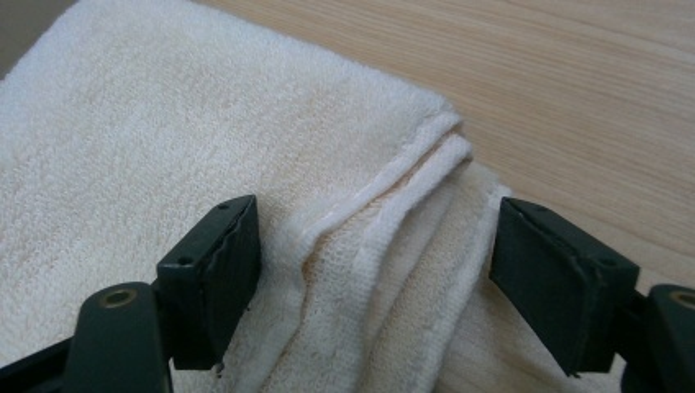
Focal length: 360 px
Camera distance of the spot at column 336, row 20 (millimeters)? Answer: 183 mm.
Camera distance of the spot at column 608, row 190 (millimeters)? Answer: 118 mm.
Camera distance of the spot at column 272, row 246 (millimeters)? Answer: 81 mm.
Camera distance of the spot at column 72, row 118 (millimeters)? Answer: 106 mm.
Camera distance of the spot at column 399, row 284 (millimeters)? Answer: 80 mm.
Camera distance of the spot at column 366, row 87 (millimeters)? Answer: 94 mm.
